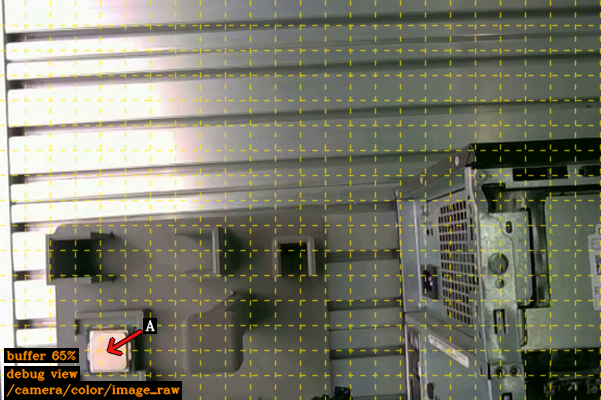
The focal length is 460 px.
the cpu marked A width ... 0.034 metres
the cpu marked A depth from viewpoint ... 0.358 metres
